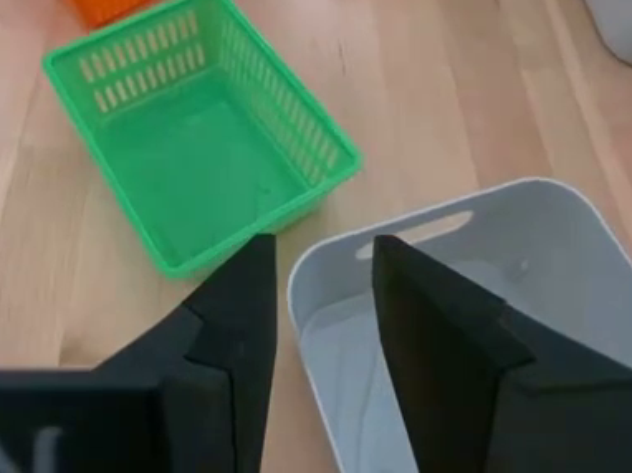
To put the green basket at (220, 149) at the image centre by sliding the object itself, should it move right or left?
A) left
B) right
B
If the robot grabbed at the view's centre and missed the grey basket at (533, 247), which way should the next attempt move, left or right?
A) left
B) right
B
